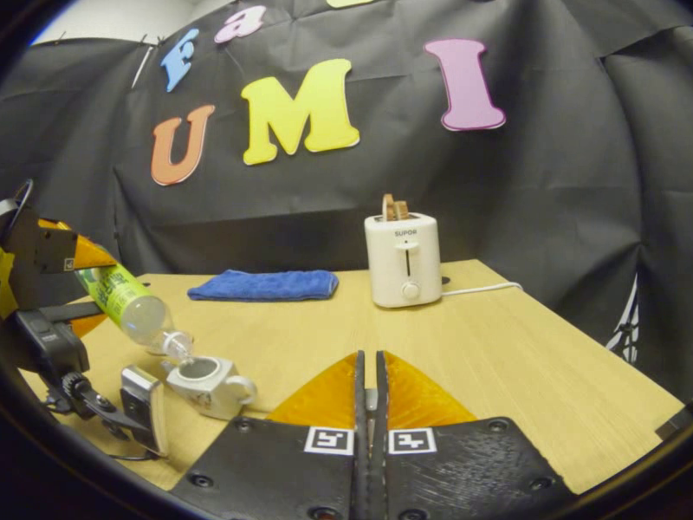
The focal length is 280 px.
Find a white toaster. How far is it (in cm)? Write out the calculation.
Pixel: (401, 241)
Edges: (369, 263), (439, 256)
Span in the image = √((439 - 369)² + (263 - 256)²) = 70 px
True span ≈ 11.9 cm
Distance from the camera = focal length × true span / span in the image = 280 × 11.9 / 70 = 47.6 cm
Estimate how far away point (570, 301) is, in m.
0.58
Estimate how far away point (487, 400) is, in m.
0.20
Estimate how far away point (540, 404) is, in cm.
16.8
